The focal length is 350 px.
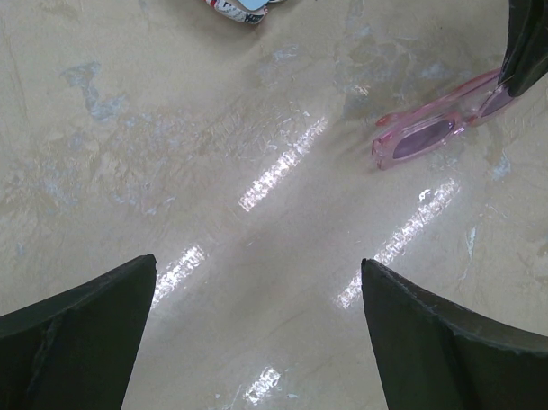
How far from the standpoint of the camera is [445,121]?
11.49 inches

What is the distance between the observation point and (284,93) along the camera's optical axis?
301 mm

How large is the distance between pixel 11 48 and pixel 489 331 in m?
0.387

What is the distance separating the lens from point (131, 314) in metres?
0.122

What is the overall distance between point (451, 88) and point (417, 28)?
6.3cm

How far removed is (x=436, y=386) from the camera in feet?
0.261

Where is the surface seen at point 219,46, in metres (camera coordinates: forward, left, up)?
(0.305, 0.048, 0.138)

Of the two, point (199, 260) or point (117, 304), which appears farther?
point (199, 260)

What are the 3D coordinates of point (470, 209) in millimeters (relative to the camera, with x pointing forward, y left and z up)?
(294, -166, -3)

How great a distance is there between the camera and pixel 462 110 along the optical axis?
29.0cm

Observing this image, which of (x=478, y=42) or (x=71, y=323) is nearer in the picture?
(x=71, y=323)

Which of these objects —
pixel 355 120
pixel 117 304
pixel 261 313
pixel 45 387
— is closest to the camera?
pixel 45 387

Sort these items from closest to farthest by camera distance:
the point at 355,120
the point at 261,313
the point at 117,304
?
the point at 117,304, the point at 261,313, the point at 355,120

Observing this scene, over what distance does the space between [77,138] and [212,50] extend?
0.136m

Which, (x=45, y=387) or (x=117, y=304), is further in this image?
(x=117, y=304)

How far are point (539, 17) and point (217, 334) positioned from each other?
0.972 ft

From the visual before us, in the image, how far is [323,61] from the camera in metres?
0.306

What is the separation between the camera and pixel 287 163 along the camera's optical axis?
0.295 meters

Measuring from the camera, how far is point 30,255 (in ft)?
0.920

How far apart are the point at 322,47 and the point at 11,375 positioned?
30.9 cm

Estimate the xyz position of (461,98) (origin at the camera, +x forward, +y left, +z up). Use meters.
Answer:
(0.286, -0.154, 0.088)

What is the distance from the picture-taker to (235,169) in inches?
11.53
